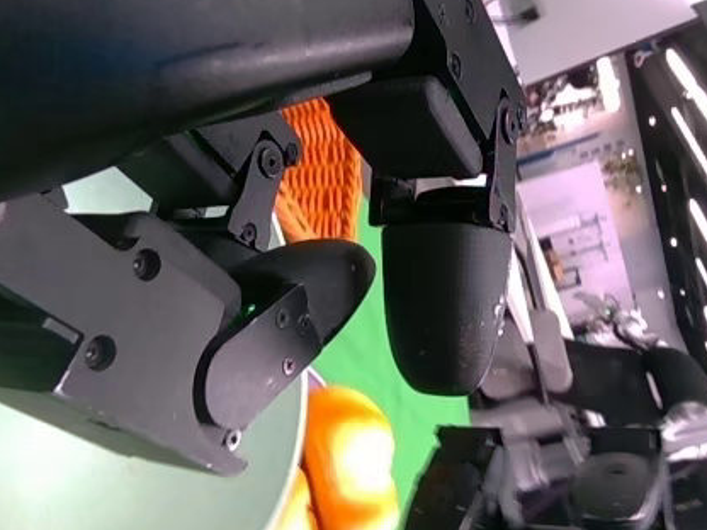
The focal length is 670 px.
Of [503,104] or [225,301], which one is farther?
[503,104]

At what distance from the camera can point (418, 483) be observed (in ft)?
0.762

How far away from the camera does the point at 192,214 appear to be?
0.138 metres

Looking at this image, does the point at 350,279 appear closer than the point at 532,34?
Yes

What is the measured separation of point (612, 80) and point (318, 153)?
4.391 m

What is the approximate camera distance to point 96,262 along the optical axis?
80 mm

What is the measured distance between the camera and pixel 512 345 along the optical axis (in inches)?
73.97

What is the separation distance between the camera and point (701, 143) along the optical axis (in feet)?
14.866

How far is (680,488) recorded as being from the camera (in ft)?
9.287

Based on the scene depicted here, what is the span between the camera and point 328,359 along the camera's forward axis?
52.5 cm

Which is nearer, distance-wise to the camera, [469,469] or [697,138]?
[469,469]

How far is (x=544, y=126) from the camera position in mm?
4460

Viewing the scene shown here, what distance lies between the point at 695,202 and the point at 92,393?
211.92 inches

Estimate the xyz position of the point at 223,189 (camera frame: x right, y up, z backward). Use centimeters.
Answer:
(-2.5, 1.5, -13.3)

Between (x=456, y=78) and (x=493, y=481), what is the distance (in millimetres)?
173

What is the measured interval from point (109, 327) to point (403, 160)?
0.059 meters

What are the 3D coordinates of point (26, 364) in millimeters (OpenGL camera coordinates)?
(-35, -11, -77)

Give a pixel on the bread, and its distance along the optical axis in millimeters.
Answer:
[342,479], 354 millimeters
